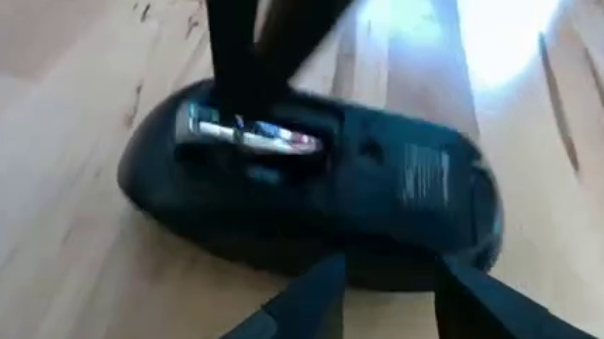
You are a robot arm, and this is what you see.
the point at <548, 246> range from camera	16.2 centimeters.
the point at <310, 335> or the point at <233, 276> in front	The point at <310, 335>.
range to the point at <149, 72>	19.8 centimeters.
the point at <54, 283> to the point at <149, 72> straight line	9.9 centimeters.
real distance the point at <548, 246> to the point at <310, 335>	13.2 centimeters.
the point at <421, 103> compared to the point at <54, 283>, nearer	The point at <54, 283>.
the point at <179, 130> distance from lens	12.9 centimeters.
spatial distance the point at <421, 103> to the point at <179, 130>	12.4 centimeters.
